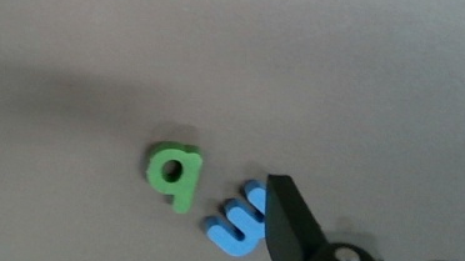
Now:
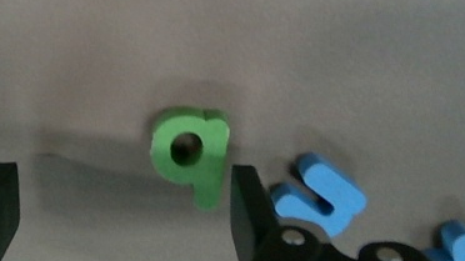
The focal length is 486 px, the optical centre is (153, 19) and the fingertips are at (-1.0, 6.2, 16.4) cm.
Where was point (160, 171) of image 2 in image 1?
[153, 184]
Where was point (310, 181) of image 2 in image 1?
[252, 199]
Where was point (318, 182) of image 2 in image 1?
[257, 200]
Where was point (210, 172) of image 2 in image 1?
[186, 187]
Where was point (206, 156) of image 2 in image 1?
[185, 176]
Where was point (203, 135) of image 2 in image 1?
[183, 162]
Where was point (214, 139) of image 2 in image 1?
[191, 165]
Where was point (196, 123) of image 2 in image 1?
[180, 155]
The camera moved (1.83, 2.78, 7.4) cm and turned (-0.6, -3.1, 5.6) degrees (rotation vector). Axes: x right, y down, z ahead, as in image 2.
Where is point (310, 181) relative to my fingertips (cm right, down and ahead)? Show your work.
In image 1: (252, 199)
Lens distortion: small, but the parallax is too slight for a reliable depth
Estimated depth ≈ 15.5 cm
Right of the camera = (x - centre x) * depth / focal length = (310 - 153) * 15.5 / 486 = 5.0 cm
Down from the camera = (y - centre y) * depth / focal length = (181 - 19) * 15.5 / 486 = 5.2 cm
From the fingertips = (right, down, depth) - fingertips = (5.0, 5.2, 15.5) - (-1.0, 6.2, 16.4) = (6.0, -1.0, -0.9) cm
Would closing now pinch that exact spot? no
